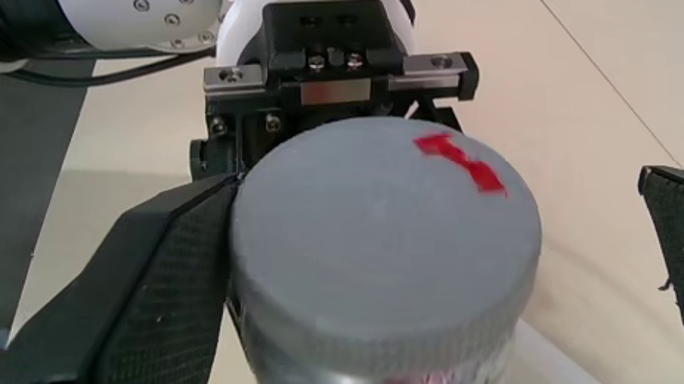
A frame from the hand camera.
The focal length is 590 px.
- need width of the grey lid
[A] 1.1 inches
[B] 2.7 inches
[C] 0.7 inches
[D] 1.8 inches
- D
